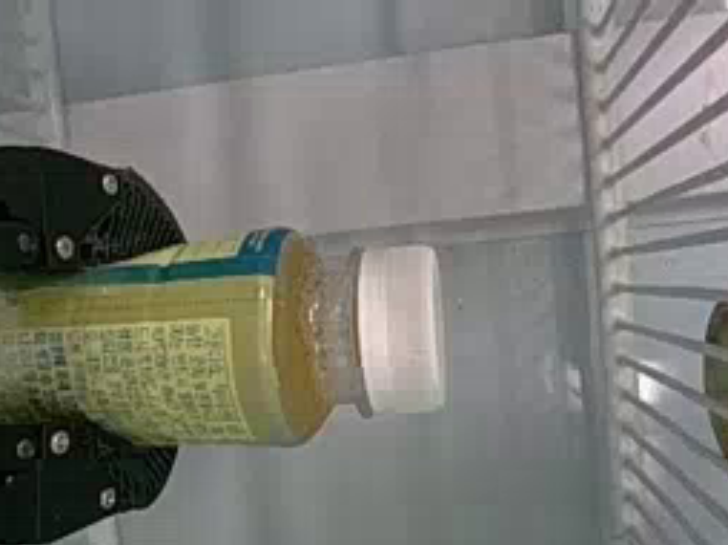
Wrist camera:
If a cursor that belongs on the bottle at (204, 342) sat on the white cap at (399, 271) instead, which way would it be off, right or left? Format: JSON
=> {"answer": "right"}
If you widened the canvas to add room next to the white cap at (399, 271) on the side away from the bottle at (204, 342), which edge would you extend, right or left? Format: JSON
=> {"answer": "right"}
